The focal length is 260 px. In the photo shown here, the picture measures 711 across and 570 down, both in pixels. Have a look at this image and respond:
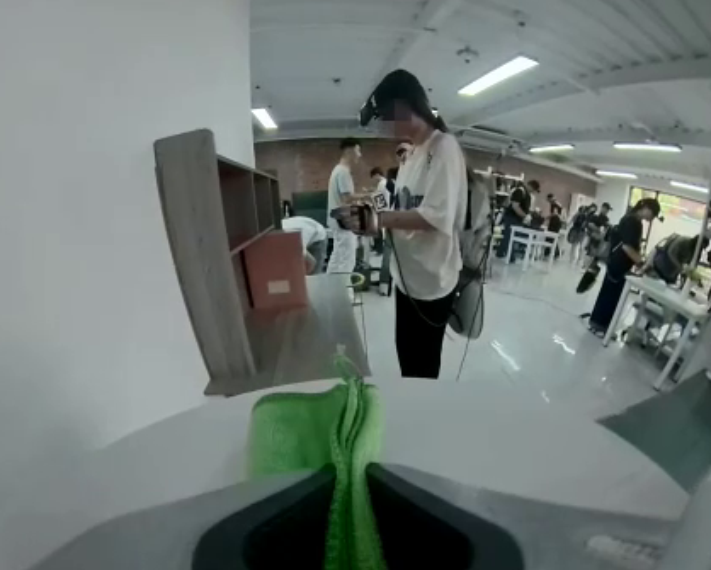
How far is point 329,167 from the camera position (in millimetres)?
4884

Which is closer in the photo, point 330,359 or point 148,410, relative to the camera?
point 148,410

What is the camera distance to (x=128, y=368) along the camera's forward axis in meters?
0.328

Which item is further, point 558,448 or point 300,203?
point 300,203

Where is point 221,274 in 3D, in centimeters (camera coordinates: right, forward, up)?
(-30.2, 55.2, 3.1)

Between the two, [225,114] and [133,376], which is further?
[225,114]

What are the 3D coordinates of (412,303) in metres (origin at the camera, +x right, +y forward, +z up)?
(0.225, 1.004, -0.070)

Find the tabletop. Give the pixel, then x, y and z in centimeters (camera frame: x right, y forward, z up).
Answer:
(528,444), at (10.1, 11.2, -8.7)

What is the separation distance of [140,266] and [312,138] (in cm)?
512.3

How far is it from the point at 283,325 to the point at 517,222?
433.0 cm

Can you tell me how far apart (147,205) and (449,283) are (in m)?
0.893

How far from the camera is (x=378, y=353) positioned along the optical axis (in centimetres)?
186.2

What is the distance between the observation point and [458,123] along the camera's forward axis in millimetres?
4354

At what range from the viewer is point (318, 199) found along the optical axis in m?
3.038

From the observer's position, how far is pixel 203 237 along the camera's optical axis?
1.706 ft

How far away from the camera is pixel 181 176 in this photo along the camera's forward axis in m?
0.473

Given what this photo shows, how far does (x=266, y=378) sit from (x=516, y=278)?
402.4 cm

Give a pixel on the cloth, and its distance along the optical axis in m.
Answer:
(312, 426), 0.106 m

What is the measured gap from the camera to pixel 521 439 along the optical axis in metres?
0.116
